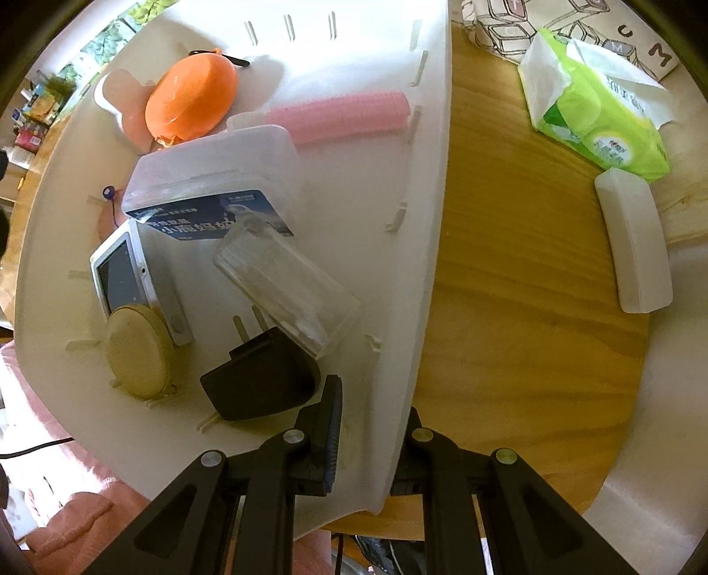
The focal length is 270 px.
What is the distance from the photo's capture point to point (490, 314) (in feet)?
0.493

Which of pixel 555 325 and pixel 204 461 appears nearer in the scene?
pixel 204 461

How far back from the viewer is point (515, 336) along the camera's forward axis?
0.492 feet

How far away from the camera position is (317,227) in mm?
148

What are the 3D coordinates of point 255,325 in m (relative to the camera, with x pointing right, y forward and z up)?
(-0.058, 0.149, -0.007)

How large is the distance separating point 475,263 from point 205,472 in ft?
0.542

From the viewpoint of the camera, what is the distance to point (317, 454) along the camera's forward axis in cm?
7.7

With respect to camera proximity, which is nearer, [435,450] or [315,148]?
[435,450]

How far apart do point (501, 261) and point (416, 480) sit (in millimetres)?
136

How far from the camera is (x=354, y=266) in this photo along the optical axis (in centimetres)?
14.9

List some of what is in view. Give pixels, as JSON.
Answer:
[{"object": "round gold tin", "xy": [137, 351]}, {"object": "pink roller", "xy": [340, 115]}, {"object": "blue label", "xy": [199, 218]}, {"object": "white bin", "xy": [425, 185]}, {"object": "clear box", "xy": [288, 288]}, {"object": "orange case", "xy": [190, 102]}]

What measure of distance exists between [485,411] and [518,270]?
0.092 metres

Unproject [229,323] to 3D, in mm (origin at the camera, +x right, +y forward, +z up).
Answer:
(-76, 150, -7)

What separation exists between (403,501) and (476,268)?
0.160 metres

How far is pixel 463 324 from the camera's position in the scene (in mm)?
150

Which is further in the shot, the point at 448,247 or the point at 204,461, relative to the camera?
the point at 448,247

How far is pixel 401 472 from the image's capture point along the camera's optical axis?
0.073 meters

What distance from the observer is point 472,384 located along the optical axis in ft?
0.493
